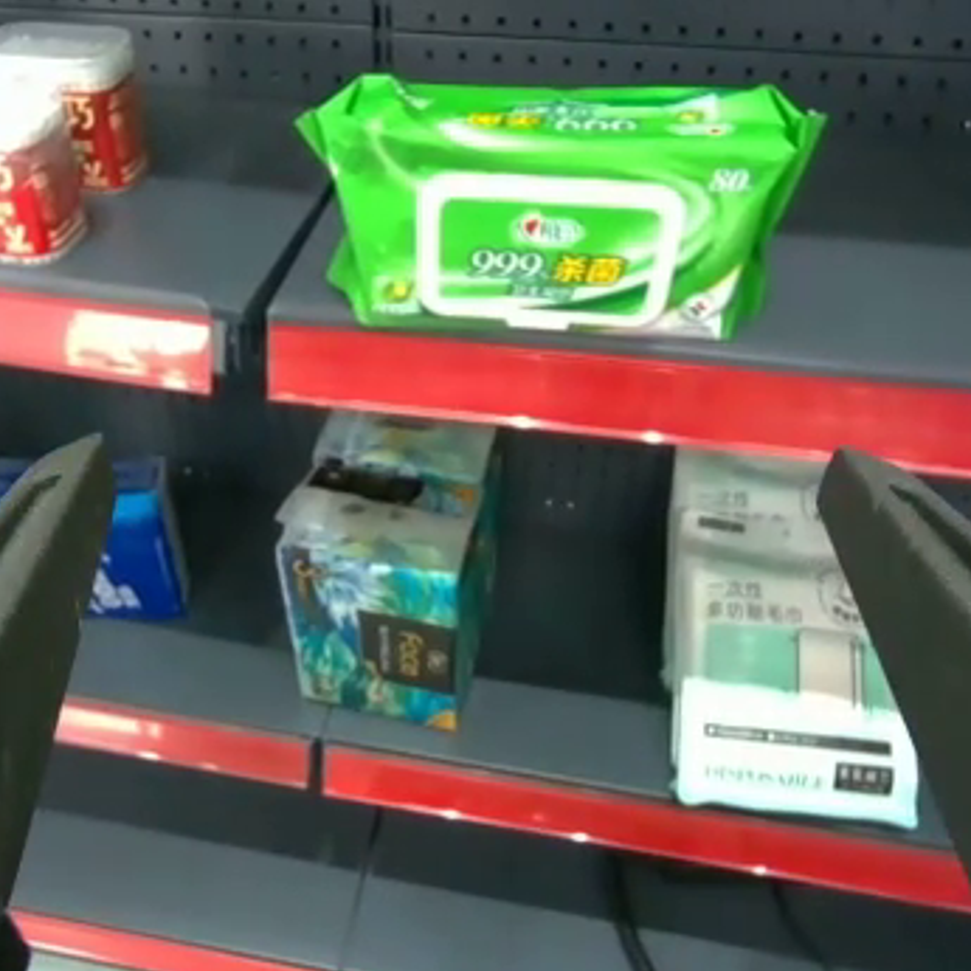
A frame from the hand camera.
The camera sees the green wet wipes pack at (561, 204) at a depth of 40.0 centimetres.
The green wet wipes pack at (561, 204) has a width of 10.7 centimetres.
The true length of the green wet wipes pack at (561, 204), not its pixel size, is 19.7 centimetres.
